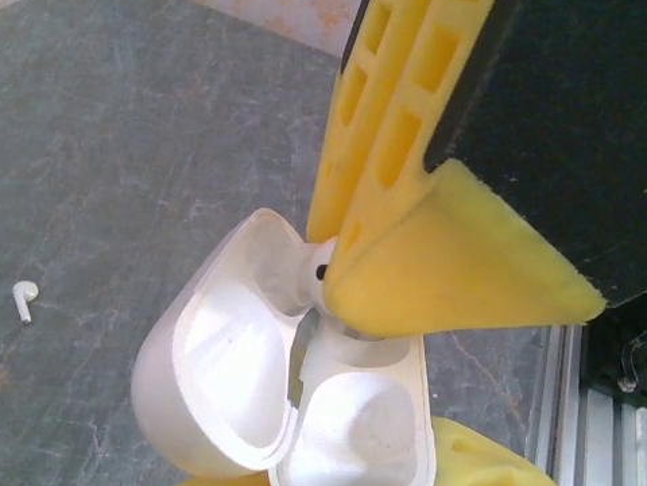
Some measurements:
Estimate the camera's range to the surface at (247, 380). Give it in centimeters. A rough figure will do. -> 7 centimeters.
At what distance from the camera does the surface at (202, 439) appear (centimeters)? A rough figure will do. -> 6 centimeters.
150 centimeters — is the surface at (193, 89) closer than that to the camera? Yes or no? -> Yes.
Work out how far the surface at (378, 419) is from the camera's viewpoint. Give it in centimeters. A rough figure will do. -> 8 centimeters.
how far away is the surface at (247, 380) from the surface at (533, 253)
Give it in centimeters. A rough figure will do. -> 4 centimeters.
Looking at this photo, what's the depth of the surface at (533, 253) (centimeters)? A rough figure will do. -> 6 centimeters.
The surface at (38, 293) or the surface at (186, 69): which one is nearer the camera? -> The surface at (38, 293).
